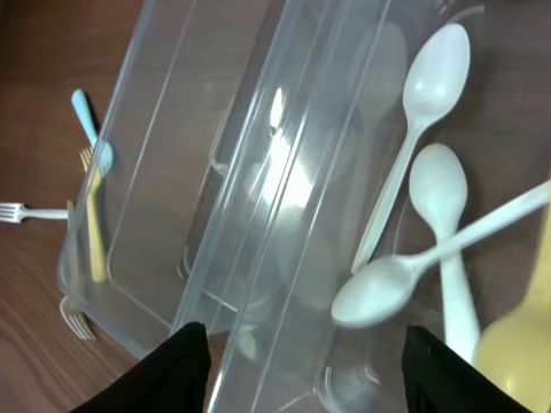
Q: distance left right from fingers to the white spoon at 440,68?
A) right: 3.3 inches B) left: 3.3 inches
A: A
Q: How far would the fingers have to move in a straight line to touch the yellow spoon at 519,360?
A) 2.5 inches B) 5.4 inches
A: B
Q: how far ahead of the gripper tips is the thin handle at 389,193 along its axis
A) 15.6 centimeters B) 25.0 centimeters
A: A
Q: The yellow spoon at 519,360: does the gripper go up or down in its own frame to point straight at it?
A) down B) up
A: A
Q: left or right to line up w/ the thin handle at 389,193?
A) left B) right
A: B
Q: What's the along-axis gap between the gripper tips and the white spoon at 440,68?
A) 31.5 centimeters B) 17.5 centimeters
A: B
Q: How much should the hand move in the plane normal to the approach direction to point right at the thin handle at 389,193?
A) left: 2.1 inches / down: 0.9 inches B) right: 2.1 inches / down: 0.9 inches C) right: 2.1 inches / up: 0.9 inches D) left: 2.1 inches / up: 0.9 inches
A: B
